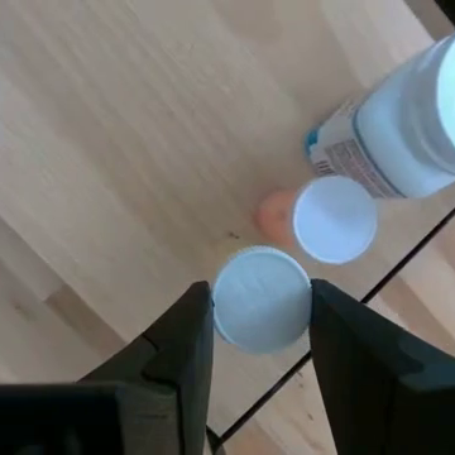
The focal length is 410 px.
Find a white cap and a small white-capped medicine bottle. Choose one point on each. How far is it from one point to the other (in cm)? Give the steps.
White cap: pixel (334, 219), depth ≈ 11.9 cm
Small white-capped medicine bottle: pixel (257, 297), depth ≈ 9.9 cm
Gap across the image ≈ 3.1 cm
Depth gap = 11.9 - 9.9 = 2.0 cm
Straight-line distance = √(gap across the image² + depth gap²) = √(3.1² + 2.0²) = 3.7 cm
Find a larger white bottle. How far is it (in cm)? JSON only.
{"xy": [444, 108], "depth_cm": 9.8}
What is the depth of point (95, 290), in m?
0.172
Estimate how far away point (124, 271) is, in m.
0.173
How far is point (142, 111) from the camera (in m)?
0.171
